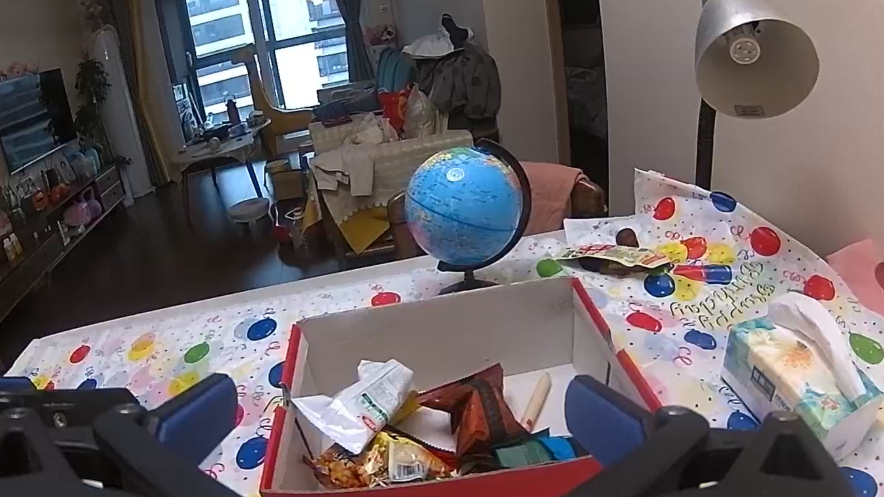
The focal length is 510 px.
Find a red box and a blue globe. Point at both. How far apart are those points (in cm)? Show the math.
Red box: pixel (537, 327), depth ≈ 49.5 cm
Blue globe: pixel (465, 198), depth ≈ 53.5 cm
Gap across the image ≈ 14.9 cm
Depth gap = 53.5 - 49.5 = 4.0 cm
Straight-line distance = √(gap across the image² + depth gap²) = √(14.9² + 4.0²) = 15.4 cm
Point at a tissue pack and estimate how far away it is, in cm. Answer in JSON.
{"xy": [775, 370], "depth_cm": 34.6}
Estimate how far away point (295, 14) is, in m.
4.459
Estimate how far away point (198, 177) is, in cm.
445.7
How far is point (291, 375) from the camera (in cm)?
41.9
